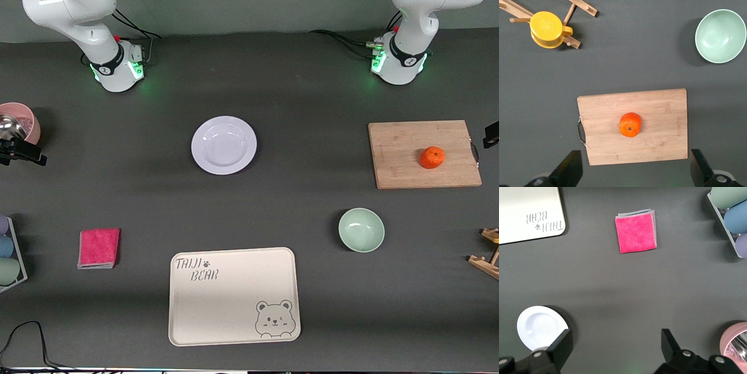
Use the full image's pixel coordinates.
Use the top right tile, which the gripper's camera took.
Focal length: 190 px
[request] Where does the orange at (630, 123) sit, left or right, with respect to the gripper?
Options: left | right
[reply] left
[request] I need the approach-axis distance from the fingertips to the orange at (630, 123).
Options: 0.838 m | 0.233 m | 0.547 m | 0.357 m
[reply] 0.357 m
